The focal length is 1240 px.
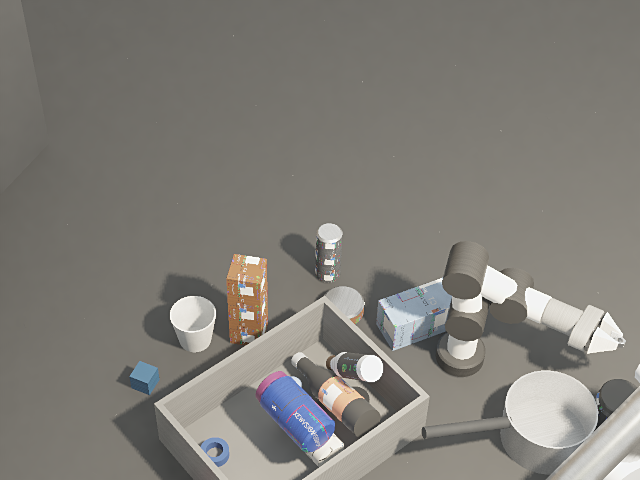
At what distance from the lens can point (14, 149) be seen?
271.8cm

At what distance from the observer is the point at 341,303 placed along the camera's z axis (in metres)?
2.511

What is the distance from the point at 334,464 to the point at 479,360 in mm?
415

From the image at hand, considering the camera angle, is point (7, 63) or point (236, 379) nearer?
point (236, 379)

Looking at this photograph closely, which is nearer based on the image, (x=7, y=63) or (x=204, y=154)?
(x=7, y=63)

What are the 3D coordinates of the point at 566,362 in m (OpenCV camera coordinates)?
(0.490, 0.243, 2.469)

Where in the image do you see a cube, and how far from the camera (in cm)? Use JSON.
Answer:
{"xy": [144, 378], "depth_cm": 237.6}

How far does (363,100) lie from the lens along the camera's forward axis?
116.61 inches

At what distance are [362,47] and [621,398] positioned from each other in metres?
1.201

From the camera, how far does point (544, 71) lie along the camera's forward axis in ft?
9.986

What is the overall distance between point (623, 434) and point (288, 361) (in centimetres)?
69.9

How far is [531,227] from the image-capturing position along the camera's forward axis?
2.705 metres

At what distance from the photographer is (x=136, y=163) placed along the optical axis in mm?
2809

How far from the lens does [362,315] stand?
8.286ft

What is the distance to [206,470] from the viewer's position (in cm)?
218.3

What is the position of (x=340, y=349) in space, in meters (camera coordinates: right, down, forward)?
(0.040, 0.216, 2.450)

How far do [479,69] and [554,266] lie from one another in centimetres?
63.6

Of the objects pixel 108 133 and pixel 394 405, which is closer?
pixel 394 405
